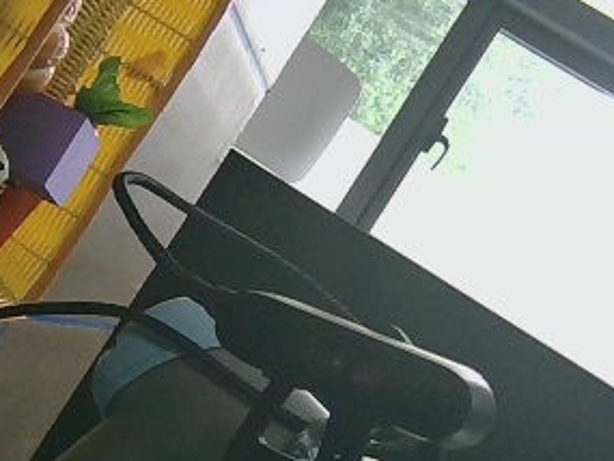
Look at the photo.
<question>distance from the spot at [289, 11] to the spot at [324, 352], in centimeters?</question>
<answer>About 104.7 cm apart.</answer>
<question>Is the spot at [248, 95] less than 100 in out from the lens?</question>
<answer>Yes</answer>
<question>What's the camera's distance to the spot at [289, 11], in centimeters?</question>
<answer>Around 130.8 cm.</answer>
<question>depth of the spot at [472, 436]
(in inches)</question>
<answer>Maybe 11.4 in.</answer>
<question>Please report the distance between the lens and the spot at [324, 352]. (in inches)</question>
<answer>It's roughly 12.2 in from the lens.</answer>
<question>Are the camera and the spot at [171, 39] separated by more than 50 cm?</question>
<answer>Yes</answer>
